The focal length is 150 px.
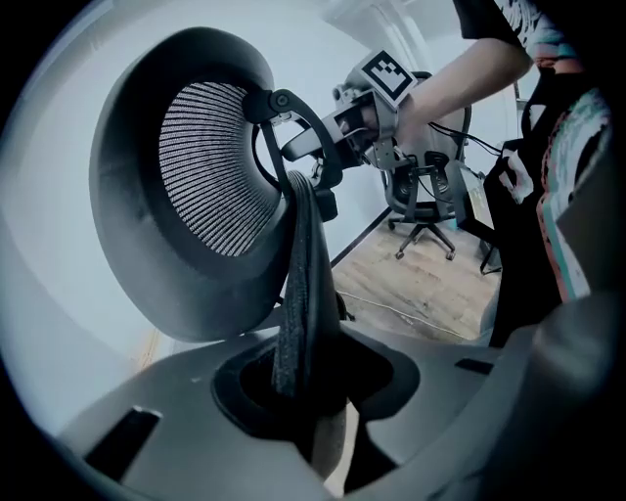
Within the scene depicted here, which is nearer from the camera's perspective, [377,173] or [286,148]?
[286,148]

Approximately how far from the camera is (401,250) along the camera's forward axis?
1.00 m

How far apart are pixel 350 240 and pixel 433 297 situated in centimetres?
79.2

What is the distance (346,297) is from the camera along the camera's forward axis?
104.2cm

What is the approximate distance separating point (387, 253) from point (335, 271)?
0.46 metres

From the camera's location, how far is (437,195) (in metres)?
0.60

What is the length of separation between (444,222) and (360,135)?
4.440ft

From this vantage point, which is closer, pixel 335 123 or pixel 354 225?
pixel 335 123

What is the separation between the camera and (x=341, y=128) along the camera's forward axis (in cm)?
15.8

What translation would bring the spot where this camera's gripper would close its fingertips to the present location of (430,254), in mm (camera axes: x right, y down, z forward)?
(865, -9, 806)

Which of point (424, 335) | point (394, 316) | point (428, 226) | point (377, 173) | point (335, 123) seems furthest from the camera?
point (377, 173)

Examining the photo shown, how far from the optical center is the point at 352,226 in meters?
1.26

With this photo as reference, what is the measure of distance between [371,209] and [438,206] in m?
0.71

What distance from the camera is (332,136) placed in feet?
0.52

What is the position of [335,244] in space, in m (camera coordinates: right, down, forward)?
(0.191, -0.041, 1.231)

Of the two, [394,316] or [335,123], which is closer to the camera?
[335,123]

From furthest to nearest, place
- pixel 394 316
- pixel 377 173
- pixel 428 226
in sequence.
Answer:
pixel 377 173 > pixel 428 226 > pixel 394 316

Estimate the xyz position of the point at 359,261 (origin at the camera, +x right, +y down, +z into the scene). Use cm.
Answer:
(39.6, 10.8, 120.2)

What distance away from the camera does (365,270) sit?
3.686ft

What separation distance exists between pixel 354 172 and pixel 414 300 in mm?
1032

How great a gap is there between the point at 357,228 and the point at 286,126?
3.182 ft

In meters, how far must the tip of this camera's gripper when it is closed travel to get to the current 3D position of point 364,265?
1.13

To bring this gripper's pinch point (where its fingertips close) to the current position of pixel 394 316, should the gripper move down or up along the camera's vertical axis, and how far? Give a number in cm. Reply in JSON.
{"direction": "down", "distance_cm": 36.4}

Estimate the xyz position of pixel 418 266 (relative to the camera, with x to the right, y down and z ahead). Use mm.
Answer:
(753, 126, 916)

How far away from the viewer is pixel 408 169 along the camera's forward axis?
2.114 ft

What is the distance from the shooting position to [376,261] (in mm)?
1126

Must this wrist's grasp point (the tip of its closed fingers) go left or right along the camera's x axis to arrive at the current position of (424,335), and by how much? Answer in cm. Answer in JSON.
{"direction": "right", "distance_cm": 61.8}
